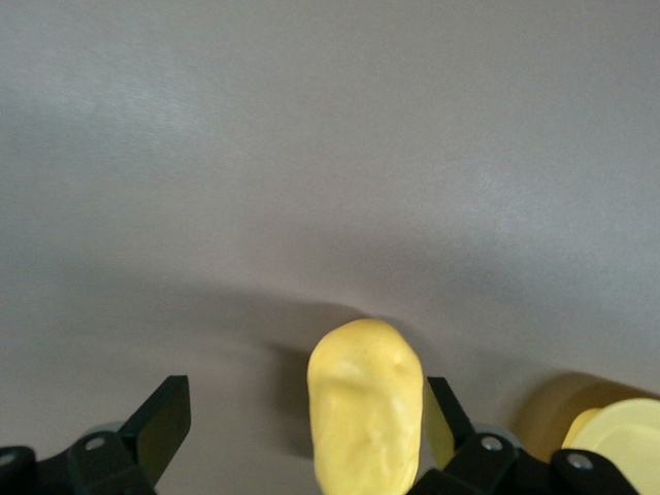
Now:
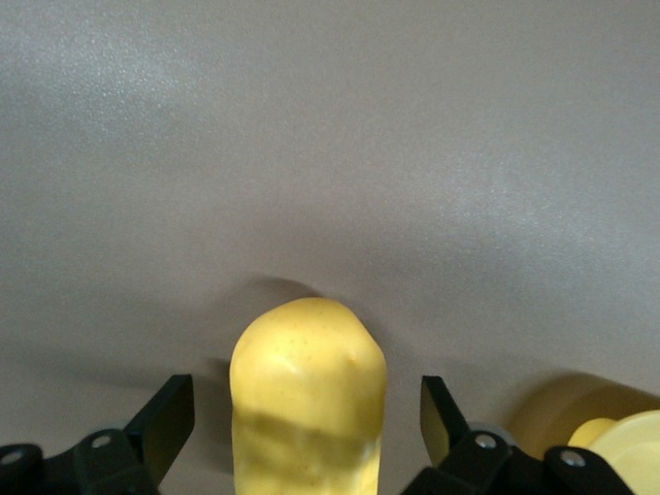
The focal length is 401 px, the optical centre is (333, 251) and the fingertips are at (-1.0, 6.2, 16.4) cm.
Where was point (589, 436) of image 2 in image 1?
[582, 423]
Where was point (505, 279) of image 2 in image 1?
[512, 294]
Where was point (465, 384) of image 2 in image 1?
[482, 383]
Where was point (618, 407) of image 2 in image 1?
[608, 399]
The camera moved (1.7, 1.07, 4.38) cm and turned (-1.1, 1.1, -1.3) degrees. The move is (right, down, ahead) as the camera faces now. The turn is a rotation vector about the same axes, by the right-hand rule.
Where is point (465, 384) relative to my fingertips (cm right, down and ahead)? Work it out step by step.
Match in image 1: (482, 383)
Lens distortion: small
Without the rotation = (482, 383) rotated by (1.1, -1.1, 1.3) degrees = (470, 377)
Shift in y = 377 - 384 = -7 px, too small to triangulate
Depth by eye: about 17.4 cm
Right of the camera = (x - centre x) * depth / focal length = (465 - 333) * 17.4 / 401 = 5.7 cm
Down from the camera = (y - centre y) * depth / focal length = (384 - 251) * 17.4 / 401 = 5.8 cm
From the fingertips = (right, down, depth) - fingertips = (5.7, 5.8, 17.4) - (-1.0, 6.2, 16.4) = (6.7, -0.4, 1.0) cm
Between the fingers? no
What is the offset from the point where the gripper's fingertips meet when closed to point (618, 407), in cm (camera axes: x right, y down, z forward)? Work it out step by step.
Match in image 1: (608, 399)
Lens distortion: small
Without the rotation = (608, 399) rotated by (1.1, -1.1, 1.3) degrees = (592, 394)
Shift in x = 592 - 618 = -26 px
Pixels from centre = 592 - 333 = 259 px
Depth = (focal length * move right - pixels from centre * move ahead) / shift = (401 * 1.7 - 259 * 4.38) / (-26) = (681.7 - 1134.42) / (-26) = -452.72 / (-26) = 17.4 cm
Right of the camera: about 12.5 cm
Down from the camera: about 6.9 cm
From the fingertips = (right, down, depth) - fingertips = (12.5, 6.9, 17.4) - (-1.0, 6.2, 16.4) = (13.5, 0.7, 1.0) cm
Between the fingers? no
